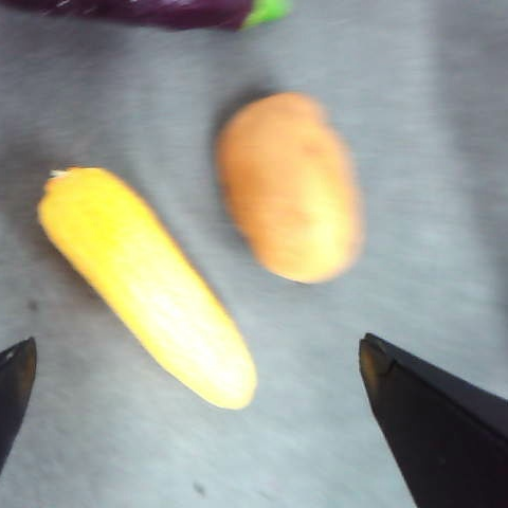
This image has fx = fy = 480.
gripper approach offset of the potato: 101 mm.
sideways offset of the potato from fingertips: 40 mm right.
